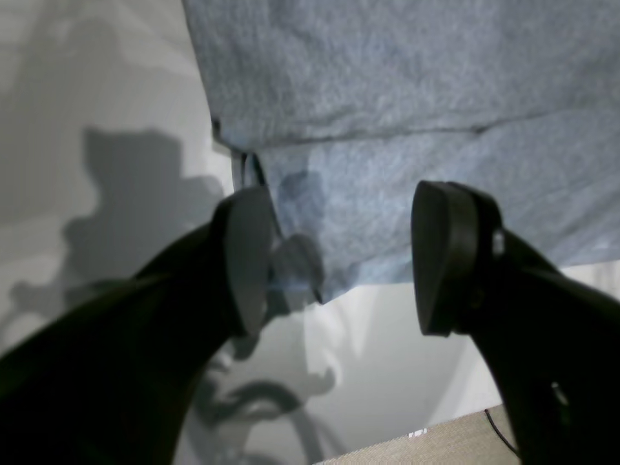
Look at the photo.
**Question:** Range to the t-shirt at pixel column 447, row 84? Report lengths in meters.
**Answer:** 0.244 meters

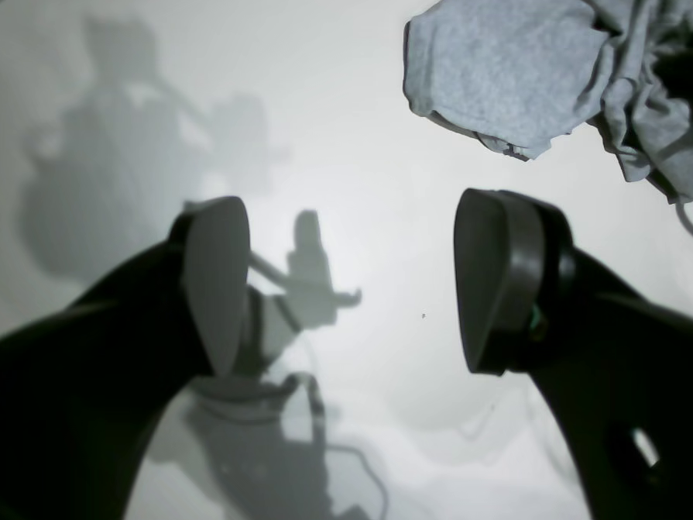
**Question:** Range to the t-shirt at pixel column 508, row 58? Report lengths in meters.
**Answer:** 0.383 meters

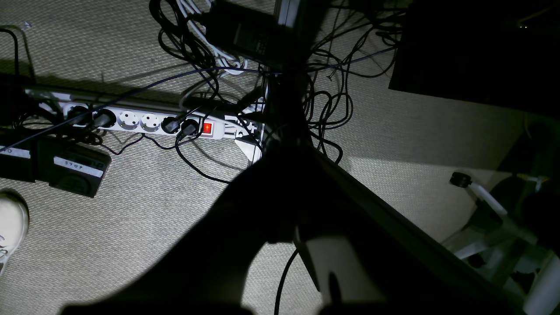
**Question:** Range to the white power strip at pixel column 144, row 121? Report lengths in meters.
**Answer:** 0.458 meters

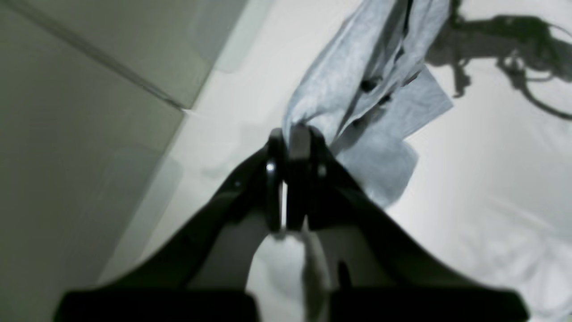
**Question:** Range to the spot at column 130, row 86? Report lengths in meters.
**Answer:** 0.410 meters

